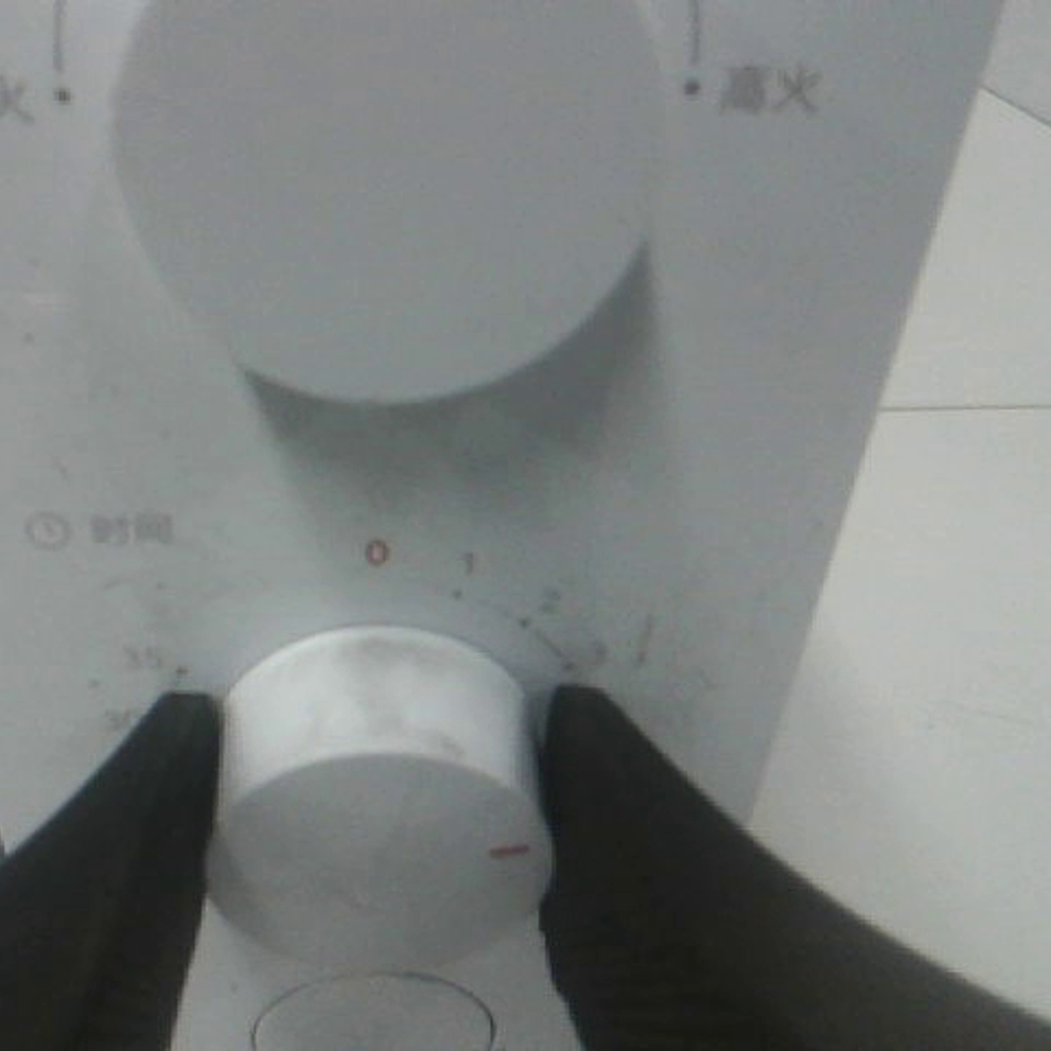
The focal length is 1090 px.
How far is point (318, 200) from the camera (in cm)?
7.3
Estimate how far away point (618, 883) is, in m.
0.090
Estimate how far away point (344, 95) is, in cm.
6.9
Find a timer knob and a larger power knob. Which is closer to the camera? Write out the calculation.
Timer knob: at (373, 791), depth ≈ 10.6 cm
Larger power knob: at (382, 187), depth ≈ 7.2 cm
Comparison: 7.2 < 10.6
Answer: larger power knob
